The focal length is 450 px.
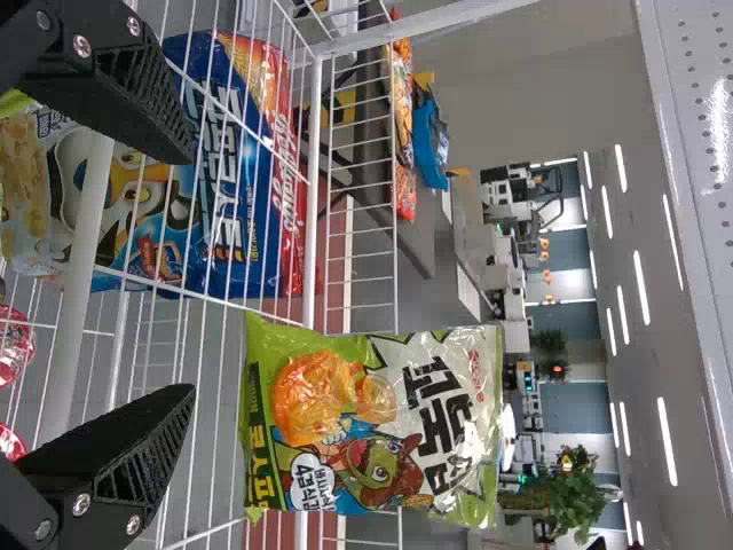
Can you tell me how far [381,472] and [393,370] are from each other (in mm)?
75

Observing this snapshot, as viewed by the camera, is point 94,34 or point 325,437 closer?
point 94,34

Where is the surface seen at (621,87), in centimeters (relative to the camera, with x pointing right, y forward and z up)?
(103.4, 185.3, 76.8)

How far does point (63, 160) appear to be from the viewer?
43.0 centimetres

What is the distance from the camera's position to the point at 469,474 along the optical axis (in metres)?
0.362

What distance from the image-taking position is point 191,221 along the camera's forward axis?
1.399 feet

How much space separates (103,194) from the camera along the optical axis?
0.255 metres

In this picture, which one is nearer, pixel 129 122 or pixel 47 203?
pixel 129 122

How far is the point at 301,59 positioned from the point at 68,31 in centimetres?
50.0

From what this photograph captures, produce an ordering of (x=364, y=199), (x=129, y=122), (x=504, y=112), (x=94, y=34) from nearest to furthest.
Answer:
(x=94, y=34)
(x=129, y=122)
(x=364, y=199)
(x=504, y=112)

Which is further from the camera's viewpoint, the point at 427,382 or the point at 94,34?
the point at 427,382

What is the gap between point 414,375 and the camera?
358 millimetres

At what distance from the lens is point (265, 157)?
45.7cm

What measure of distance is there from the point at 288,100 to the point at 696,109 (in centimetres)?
38.4

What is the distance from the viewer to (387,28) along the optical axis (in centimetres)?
52.2

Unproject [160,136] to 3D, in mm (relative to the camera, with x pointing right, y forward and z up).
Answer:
(-61, 131, 40)

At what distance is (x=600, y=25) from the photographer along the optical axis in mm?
1650

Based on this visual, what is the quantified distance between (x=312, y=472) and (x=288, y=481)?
0.69 inches

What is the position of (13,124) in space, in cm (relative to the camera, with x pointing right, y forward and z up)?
(-36.0, 44.9, 14.9)

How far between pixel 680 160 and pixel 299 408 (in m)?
0.360

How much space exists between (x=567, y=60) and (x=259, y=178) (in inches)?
67.77

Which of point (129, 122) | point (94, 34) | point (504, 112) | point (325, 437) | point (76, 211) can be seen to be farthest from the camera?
point (504, 112)

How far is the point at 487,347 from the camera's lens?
391 mm
